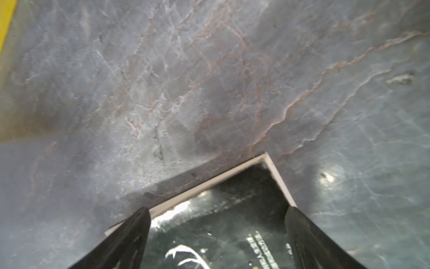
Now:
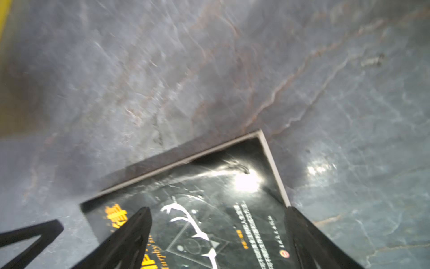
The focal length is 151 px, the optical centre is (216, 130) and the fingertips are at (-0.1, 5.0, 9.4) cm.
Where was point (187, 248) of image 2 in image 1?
out of view
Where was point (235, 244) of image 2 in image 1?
out of view
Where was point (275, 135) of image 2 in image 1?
[286, 156]
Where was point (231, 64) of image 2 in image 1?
[238, 77]
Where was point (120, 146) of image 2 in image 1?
[119, 158]
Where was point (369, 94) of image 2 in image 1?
[396, 115]
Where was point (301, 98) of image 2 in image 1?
[316, 117]
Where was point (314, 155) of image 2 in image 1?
[331, 180]
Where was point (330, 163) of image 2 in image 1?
[349, 189]
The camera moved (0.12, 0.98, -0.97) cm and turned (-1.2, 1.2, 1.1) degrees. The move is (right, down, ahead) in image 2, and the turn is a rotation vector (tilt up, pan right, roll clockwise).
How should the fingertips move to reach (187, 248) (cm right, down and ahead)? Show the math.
Match in image 1: out of view, so can't triangulate
Depth ≈ 14.0 cm
Right of the camera ≈ -2.7 cm
Down from the camera ≈ 10.3 cm
Offset = (right, down, depth) - fingertips = (-2.7, 10.3, 14.0) - (-0.1, 5.0, 9.4) = (-2.6, 5.3, 4.6) cm
If I closed now, would that point be between the fingertips? no
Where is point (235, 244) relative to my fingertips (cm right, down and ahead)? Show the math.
Match in image 1: out of view, so can't triangulate
Depth ≈ 12.4 cm
Right of the camera ≈ 1.5 cm
Down from the camera ≈ 8.8 cm
Offset = (right, down, depth) - fingertips = (1.5, 8.8, 12.4) - (-0.1, 5.0, 9.4) = (1.6, 3.8, 3.0) cm
If I closed now, would that point be between the fingertips? no
